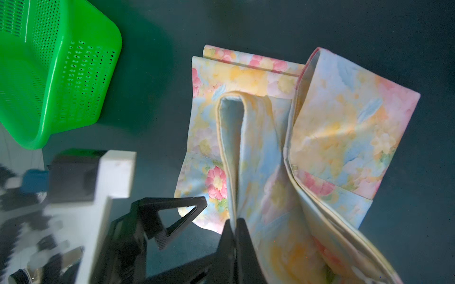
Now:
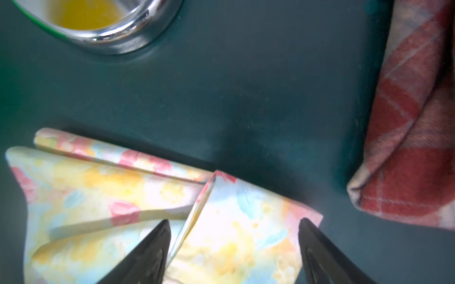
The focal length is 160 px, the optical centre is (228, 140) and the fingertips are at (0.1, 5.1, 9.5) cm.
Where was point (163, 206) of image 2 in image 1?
[278, 94]
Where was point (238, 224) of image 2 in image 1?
[342, 97]
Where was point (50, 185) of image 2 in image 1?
[208, 81]
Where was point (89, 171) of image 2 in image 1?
[233, 68]
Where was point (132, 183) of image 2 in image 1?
[258, 75]
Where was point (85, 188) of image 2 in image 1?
[228, 82]
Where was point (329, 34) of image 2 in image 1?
out of view
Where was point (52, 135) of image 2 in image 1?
[212, 47]
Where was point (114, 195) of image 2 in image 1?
[245, 86]
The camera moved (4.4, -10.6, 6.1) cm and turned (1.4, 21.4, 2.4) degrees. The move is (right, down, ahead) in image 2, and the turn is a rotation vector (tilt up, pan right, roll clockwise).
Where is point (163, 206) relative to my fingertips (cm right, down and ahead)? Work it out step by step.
In image 1: (278, 94)
Lens distortion: small
With the camera's turn undone = (278, 94) rotated by (-1.4, -21.4, -2.4) degrees = (215, 99)
Disparity in y = 99 - 206 = -107 px
Pixels from centre = 99 - 140 = -41 px
Depth = (focal length * move down - pixels from centre * move ahead) / disparity = (160 * (-10.6) - (-41) * 6.1) / (-107) = (-1696 - (-250.1)) / (-107) = -1445.9 / (-107) = 13.5 cm
Right of the camera: about -5.5 cm
Down from the camera: about 5.3 cm
From the fingertips = (right, down, depth) - fingertips = (-5.5, 5.3, 13.5) - (0.1, 5.1, 9.5) = (-5.6, 0.2, 4.0) cm
Between the fingers? no
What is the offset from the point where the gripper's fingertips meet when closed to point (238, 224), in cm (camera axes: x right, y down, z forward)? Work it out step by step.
In image 1: (342, 97)
Lens distortion: small
With the camera's turn undone = (342, 97) rotated by (-1.4, -21.4, -2.4) degrees = (266, 105)
Disparity in y = 105 - 224 = -119 px
Pixels from centre = 105 - 140 = -35 px
Depth = (focal length * move down - pixels from centre * move ahead) / disparity = (160 * (-10.6) - (-35) * 6.1) / (-119) = (-1696 - (-213.5)) / (-119) = -1482.5 / (-119) = 12.5 cm
Right of the camera: about 0.8 cm
Down from the camera: about 6.2 cm
From the fingertips = (right, down, depth) - fingertips = (0.8, 6.2, 12.5) - (0.1, 5.1, 9.5) = (0.7, 1.1, 3.0) cm
Between the fingers? no
